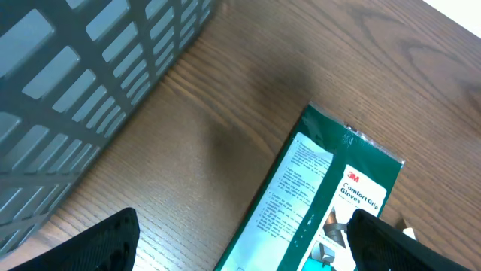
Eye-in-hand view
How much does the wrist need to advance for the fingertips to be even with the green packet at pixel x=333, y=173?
roughly 16.3 centimeters

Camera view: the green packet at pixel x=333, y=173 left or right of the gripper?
right

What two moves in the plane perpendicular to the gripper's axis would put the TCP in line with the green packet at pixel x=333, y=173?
10.6 centimeters to the right / 9.0 centimeters down

